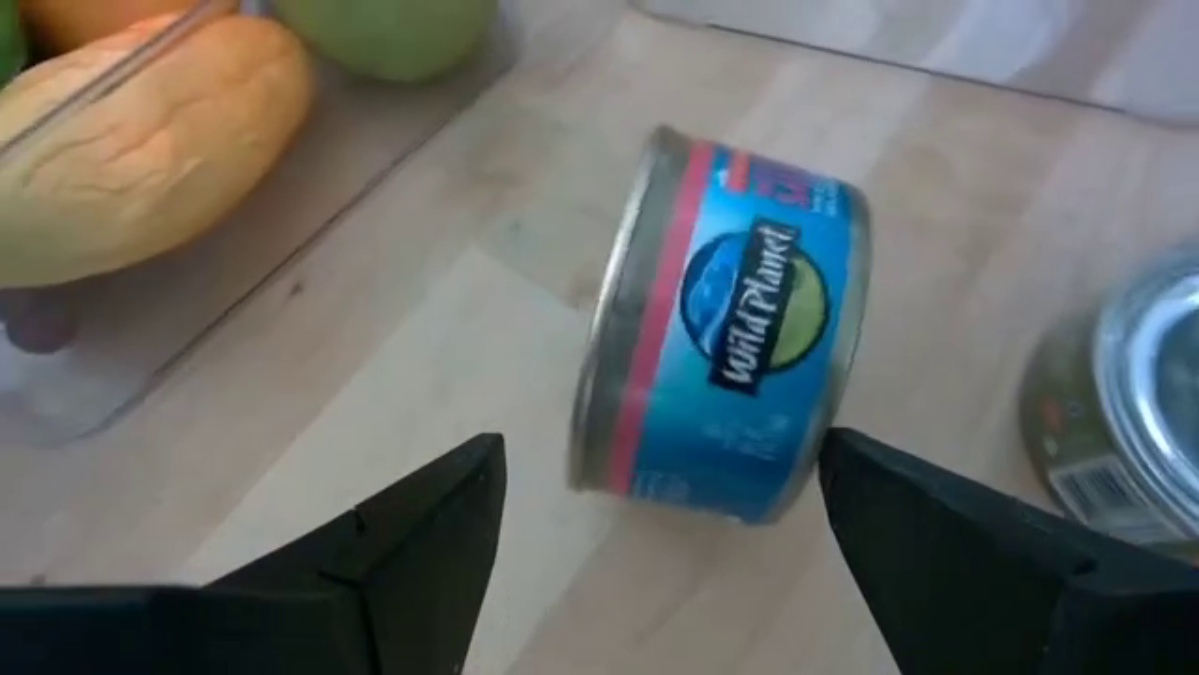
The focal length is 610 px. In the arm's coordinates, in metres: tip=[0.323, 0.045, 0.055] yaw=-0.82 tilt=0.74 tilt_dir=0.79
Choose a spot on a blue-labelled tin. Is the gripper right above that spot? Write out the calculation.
Blue-labelled tin: at (727, 338)
Going straight down, the gripper lands at: (660, 449)
Gap right in the image: about 0.011 m
Gap up in the image: about 0.013 m
Image right, in the arm's axes = (cos(yaw), sin(yaw)) = (cos(-0.82), sin(-0.82)) = (0.682, -0.731)
Image up, in the arm's axes = (-sin(yaw), cos(yaw)) = (0.731, 0.682)
Move = gap right * image right + gap up * image up = 0.011 * (0.682, -0.731) + 0.013 * (0.731, 0.682) = (0.017, 0.001) m
Goal = tip + move = (0.323, 0.045) + (0.017, 0.001) = (0.340, 0.046) m
Length of the move = sqrt(0.017^2 + 0.001^2) = 0.017 m
Lined up (within 0.02 m)? 0.017 < 0.02, so yes
